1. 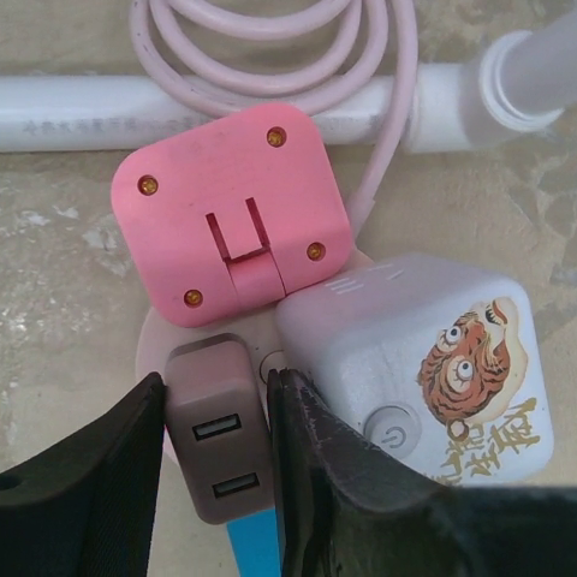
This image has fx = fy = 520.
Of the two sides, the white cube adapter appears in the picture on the right.
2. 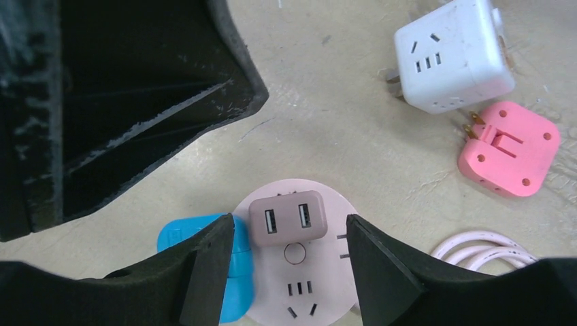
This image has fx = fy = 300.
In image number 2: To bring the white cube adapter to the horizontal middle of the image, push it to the left.
